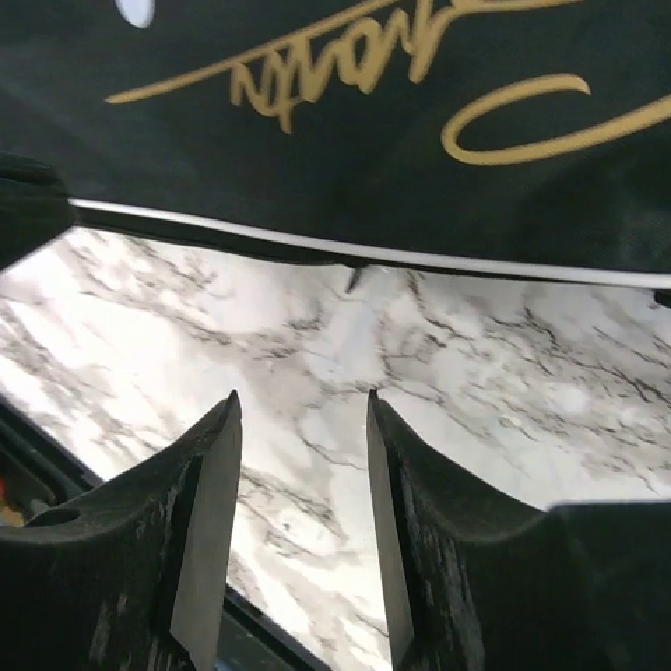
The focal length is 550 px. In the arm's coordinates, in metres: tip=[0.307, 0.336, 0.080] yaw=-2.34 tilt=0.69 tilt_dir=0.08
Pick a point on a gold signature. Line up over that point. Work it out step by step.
Gold signature: at (295, 77)
Going straight down, the gripper lands at: (399, 329)
Offset right in the image ≈ -0.019 m
Offset up in the image ≈ 0.083 m
Image right, in the arm's axes = (cos(yaw), sin(yaw)) = (cos(-2.34), sin(-2.34)) = (-0.696, -0.718)
Image up, in the arm's axes = (-sin(yaw), cos(yaw)) = (0.718, -0.696)
Move = offset right · image right + offset up · image up = -0.019 · (-0.696, -0.718) + 0.083 · (0.718, -0.696) = (0.073, -0.044) m
New position = tip + move = (0.307, 0.336) + (0.073, -0.044) = (0.380, 0.292) m
Length of the move = √(0.073² + (-0.044)²) = 0.085 m
Lined up already (within 0.02 m)? 0.085 ≥ 0.02, so no
